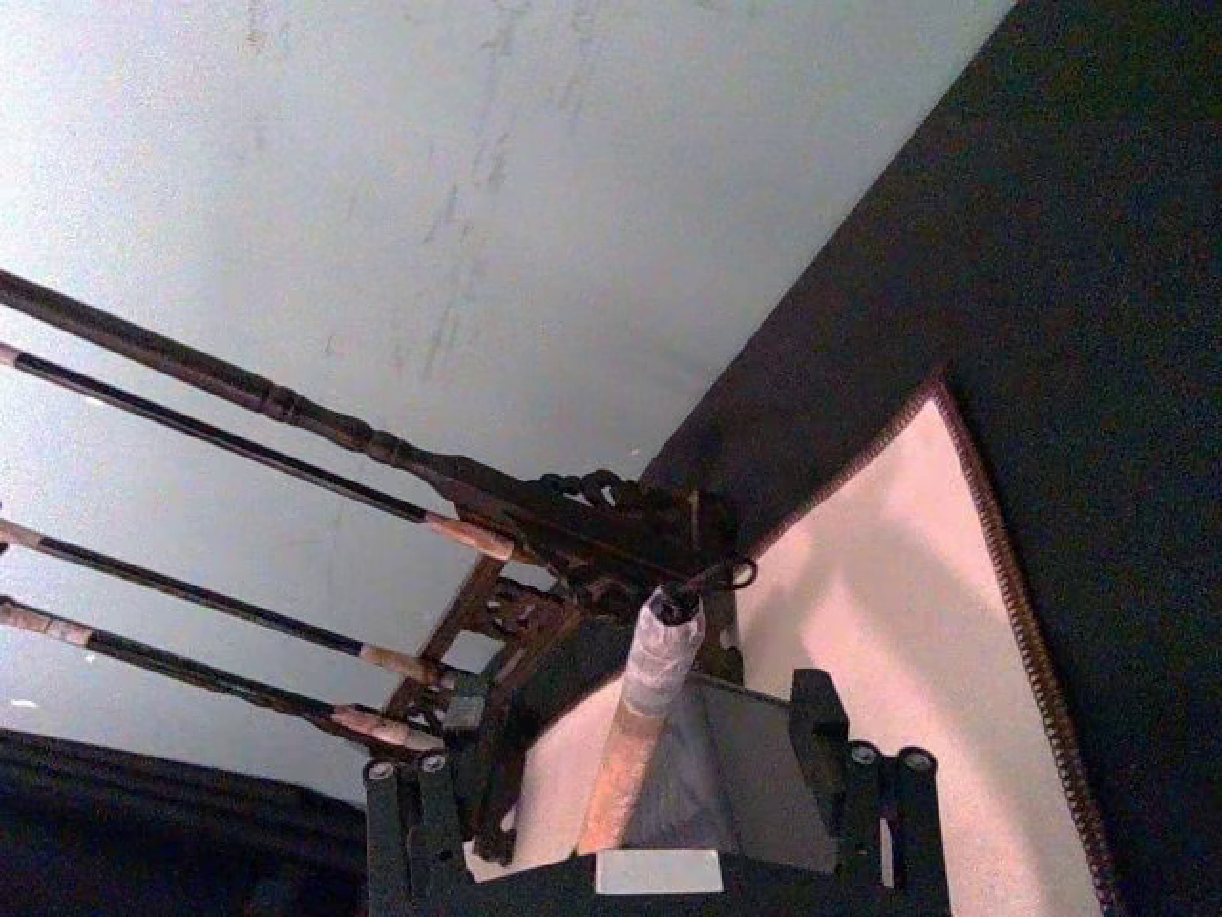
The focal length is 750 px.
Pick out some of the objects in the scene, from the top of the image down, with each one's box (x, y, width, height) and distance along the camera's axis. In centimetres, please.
1. black stick: [0, 271, 708, 317], 30.6 cm
2. beige mat: [514, 382, 597, 535], 23.6 cm
3. black stick: [0, 596, 435, 157], 43.7 cm
4. black curtain: [0, 730, 365, 187], 92.4 cm

